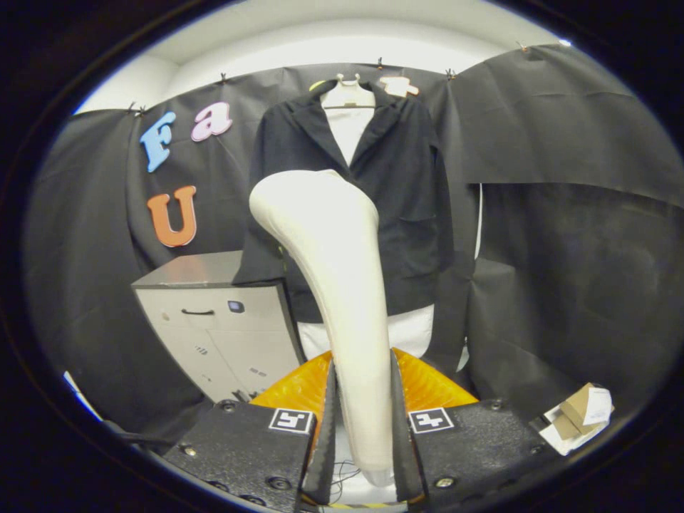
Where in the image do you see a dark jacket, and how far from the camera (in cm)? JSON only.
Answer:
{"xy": [395, 192], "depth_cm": 45.4}

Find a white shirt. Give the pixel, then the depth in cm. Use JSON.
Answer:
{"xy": [348, 129], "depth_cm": 42.6}

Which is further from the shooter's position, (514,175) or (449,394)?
(514,175)

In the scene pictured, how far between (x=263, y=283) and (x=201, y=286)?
0.17 m

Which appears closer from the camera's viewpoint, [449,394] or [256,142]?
[449,394]

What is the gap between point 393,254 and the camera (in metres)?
0.47

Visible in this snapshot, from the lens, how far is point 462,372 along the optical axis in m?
1.05

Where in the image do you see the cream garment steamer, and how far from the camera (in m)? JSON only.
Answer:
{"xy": [340, 285], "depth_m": 0.121}

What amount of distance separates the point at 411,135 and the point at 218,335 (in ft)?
2.48

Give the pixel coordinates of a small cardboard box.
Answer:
[581,417]

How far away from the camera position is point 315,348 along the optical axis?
0.50 meters

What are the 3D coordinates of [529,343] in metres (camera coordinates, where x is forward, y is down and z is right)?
(0.672, 0.436, 0.797)

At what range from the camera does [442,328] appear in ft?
3.52

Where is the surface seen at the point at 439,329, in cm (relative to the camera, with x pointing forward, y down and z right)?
(107.7, 44.5, 50.5)

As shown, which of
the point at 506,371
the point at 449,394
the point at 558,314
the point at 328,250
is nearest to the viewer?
the point at 449,394

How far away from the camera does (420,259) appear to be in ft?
1.56

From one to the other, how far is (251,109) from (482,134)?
0.98m

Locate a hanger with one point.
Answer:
(348, 89)

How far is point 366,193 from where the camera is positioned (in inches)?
17.61

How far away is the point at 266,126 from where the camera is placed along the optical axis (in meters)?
0.42

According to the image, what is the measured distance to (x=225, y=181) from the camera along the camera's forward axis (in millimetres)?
792

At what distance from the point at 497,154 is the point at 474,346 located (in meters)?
1.06

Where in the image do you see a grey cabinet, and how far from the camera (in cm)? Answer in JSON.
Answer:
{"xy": [219, 321], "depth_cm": 51.8}
